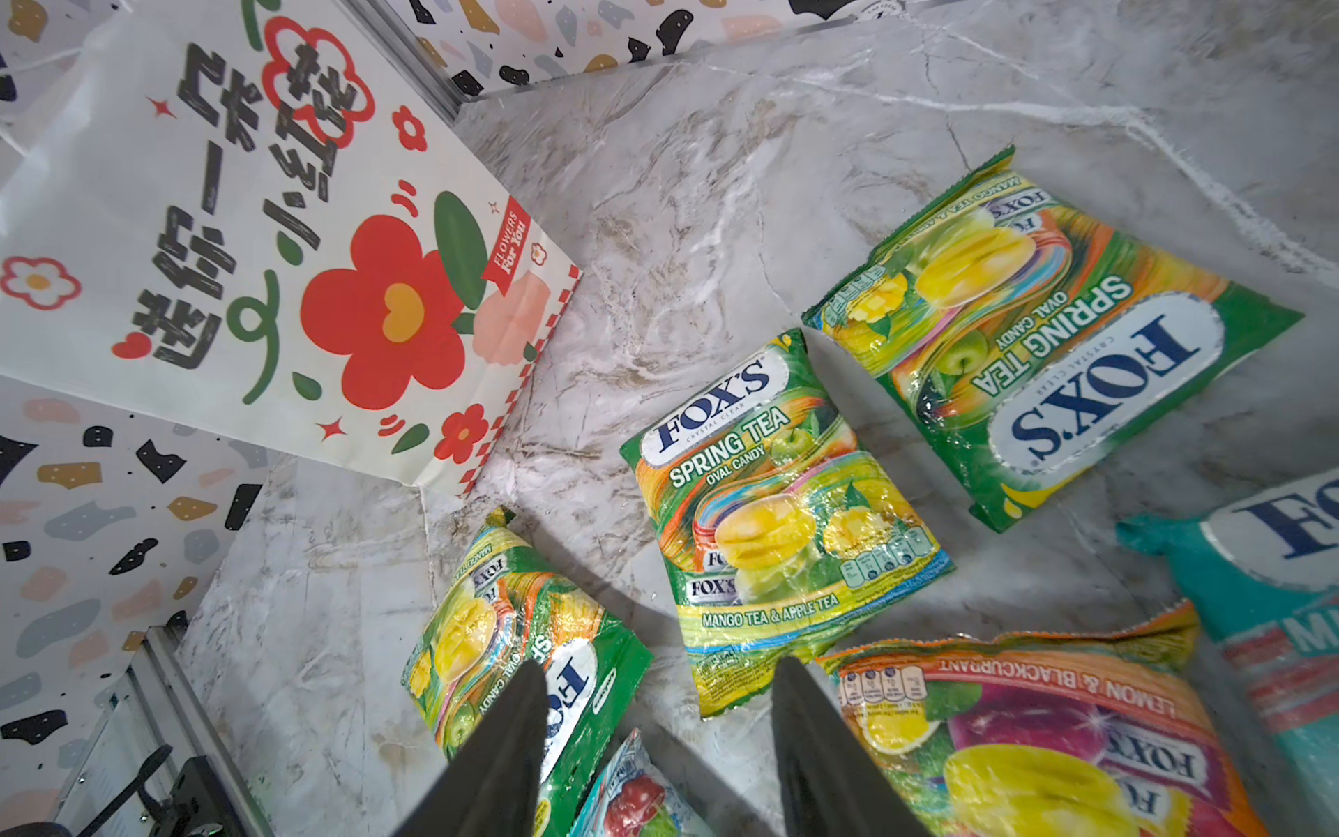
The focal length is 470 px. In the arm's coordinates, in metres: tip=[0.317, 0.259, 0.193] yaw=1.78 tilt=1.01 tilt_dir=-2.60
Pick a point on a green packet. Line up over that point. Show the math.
Green packet: pixel (1034, 329)
Going straight down, the gripper lands at: (813, 673)
Error right in the image ≈ 0.125 m
Error up in the image ≈ 0.132 m
Image right, in the arm's axes = (cos(yaw), sin(yaw)) = (cos(1.78), sin(1.78)) = (-0.208, 0.978)
Image up, in the arm's axes = (-sin(yaw), cos(yaw)) = (-0.978, -0.208)
Move = error right × image right + error up × image up = 0.125 × (-0.208, 0.978) + 0.132 × (-0.978, -0.208) = (-0.155, 0.095) m
New position = tip + move = (0.317, 0.259) + (-0.155, 0.095) = (0.162, 0.354) m
Length of the move = √((-0.155)² + 0.095²) = 0.182 m
Lined up before the move (within 0.02 m)? 0.182 ≥ 0.02, so no
